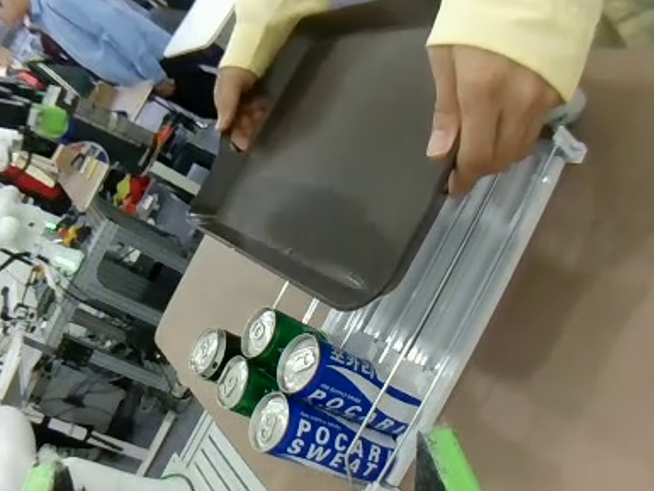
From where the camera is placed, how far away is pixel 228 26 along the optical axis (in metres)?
1.920

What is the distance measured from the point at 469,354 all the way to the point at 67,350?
273.9 cm

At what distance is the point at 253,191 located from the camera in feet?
2.249

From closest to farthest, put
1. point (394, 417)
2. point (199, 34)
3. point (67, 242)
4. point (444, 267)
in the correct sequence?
point (394, 417)
point (444, 267)
point (199, 34)
point (67, 242)

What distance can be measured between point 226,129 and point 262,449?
1.302 ft

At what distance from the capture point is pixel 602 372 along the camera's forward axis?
43.7cm

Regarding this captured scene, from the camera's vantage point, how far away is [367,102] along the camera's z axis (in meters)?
0.564

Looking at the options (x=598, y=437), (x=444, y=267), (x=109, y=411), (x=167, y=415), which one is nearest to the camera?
(x=598, y=437)

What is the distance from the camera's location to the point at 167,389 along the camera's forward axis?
2.795 metres

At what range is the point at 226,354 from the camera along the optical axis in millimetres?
602

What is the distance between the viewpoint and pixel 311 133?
2.050 ft

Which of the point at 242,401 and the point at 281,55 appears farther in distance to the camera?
the point at 281,55

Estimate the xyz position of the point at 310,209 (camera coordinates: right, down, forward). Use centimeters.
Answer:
(-1.5, -3.3, 56.7)

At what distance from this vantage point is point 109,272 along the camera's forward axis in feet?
9.834

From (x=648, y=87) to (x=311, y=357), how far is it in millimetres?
398

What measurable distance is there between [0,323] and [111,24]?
1555mm

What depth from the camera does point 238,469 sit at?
973 millimetres

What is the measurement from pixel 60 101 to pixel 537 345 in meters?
0.526

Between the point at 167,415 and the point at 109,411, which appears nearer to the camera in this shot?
the point at 167,415

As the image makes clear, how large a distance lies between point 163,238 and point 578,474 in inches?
106.58

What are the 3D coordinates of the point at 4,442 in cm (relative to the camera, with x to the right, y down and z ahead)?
(-49.7, 30.0, 82.6)

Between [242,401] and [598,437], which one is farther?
[242,401]

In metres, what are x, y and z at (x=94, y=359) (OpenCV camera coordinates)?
(-1.093, 0.528, 2.721)
